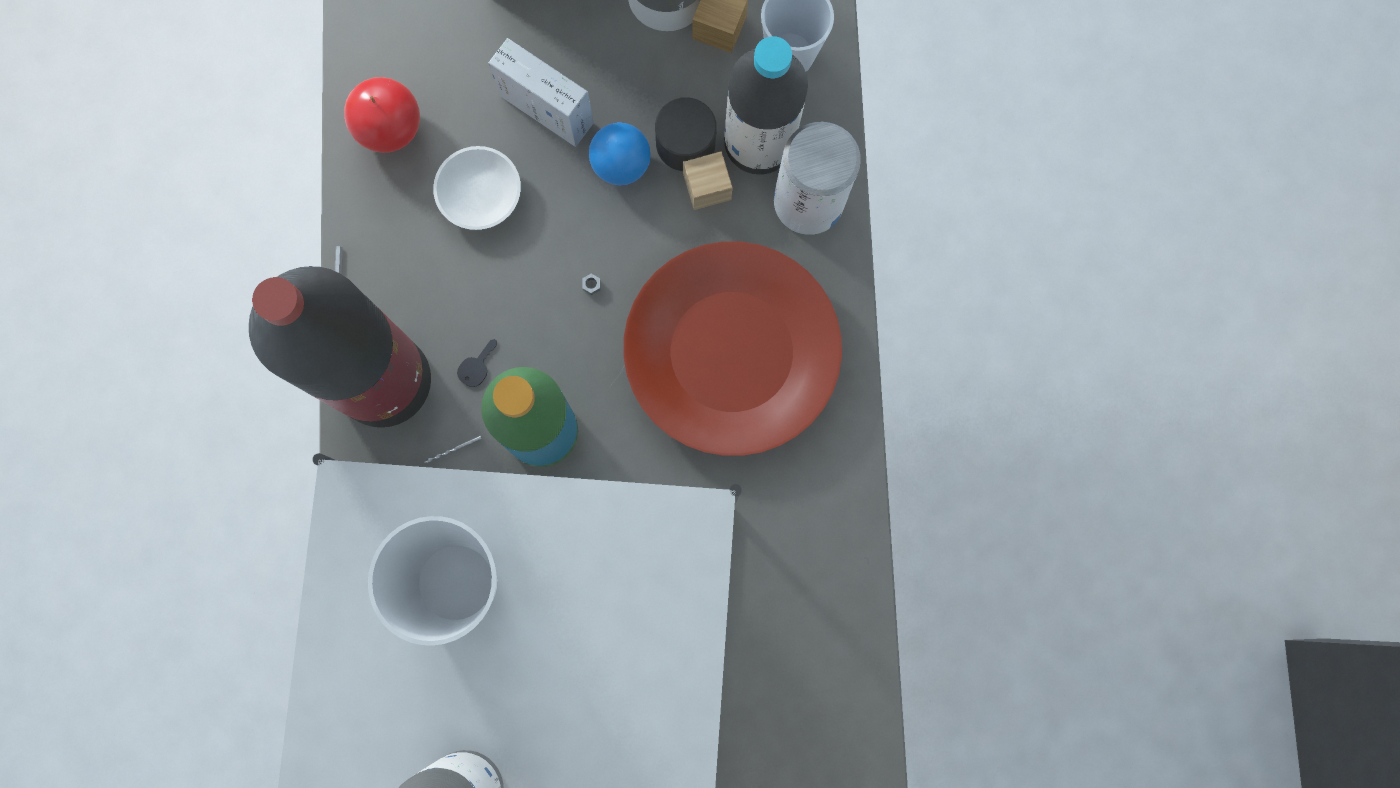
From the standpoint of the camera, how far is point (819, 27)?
117.4 centimetres

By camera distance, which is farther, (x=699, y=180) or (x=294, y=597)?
(x=294, y=597)

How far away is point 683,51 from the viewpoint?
3.985ft

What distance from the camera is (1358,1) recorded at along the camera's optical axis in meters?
2.080

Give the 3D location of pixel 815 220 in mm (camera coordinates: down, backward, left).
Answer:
(-156, -1138, -104)

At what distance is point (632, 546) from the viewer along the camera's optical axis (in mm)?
959

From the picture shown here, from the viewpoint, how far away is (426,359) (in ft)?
3.801

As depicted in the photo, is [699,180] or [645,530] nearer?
[645,530]

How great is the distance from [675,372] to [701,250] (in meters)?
0.114

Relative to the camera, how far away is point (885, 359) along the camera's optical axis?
1.971 m

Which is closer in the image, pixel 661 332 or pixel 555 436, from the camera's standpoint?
pixel 555 436

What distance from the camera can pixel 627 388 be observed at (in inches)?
45.67

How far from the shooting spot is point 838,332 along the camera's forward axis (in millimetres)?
1146

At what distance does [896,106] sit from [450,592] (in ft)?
4.427

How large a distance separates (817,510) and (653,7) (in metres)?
0.488

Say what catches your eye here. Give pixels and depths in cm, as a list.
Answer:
- plate (732, 348): 116.3 cm
- bottle (530, 416): 98.2 cm

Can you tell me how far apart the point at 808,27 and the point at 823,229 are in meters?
0.195

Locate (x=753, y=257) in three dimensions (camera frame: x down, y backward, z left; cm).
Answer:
(-12.5, -116.2, -4.9)
